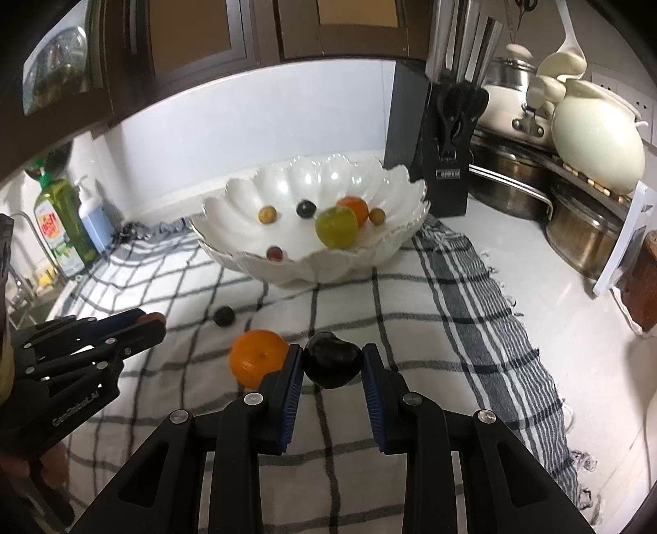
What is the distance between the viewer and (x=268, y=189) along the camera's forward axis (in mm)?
379

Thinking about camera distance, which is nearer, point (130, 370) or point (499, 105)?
point (130, 370)

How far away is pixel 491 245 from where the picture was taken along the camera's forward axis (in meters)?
0.292

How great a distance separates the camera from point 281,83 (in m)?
0.329

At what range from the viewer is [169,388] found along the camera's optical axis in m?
0.179

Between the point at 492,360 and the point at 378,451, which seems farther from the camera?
the point at 492,360

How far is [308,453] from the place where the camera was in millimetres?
141

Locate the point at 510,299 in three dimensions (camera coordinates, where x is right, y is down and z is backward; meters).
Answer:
(0.183, 0.017, -0.213)

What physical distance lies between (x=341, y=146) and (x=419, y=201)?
249 millimetres

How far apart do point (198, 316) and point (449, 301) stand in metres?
0.258

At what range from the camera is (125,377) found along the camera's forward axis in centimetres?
18.4

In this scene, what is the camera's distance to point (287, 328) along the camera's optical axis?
22.3 cm

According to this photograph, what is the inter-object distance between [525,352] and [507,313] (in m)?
0.047

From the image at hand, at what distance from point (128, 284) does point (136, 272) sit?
30 millimetres

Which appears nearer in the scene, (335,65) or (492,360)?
(492,360)

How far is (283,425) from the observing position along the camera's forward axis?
69 mm

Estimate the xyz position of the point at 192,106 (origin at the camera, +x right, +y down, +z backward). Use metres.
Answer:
(-0.246, -0.311, -0.315)

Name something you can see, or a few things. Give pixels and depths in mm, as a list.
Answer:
- orange [257, 362]: 162 mm
- white scalloped bowl [312, 267]: 201 mm
- white cloth [411, 304]: 230 mm
